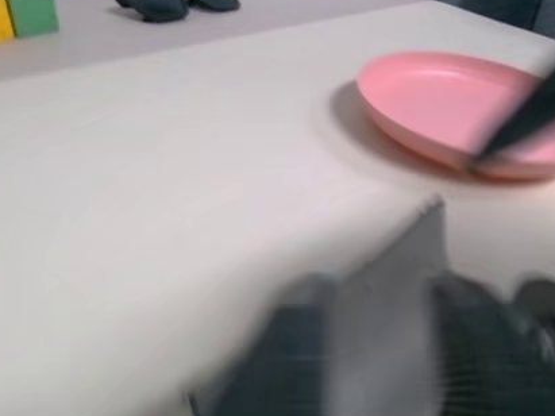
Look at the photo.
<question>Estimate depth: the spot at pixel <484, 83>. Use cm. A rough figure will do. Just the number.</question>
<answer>46</answer>
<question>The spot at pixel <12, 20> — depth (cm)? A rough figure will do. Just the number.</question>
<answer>50</answer>
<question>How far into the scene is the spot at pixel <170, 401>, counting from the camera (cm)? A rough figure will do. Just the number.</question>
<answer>20</answer>
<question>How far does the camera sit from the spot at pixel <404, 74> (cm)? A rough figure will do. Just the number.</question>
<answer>46</answer>
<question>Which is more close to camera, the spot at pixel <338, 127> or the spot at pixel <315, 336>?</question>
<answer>spot at pixel <315, 336></answer>
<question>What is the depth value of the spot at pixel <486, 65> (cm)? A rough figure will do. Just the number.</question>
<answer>47</answer>
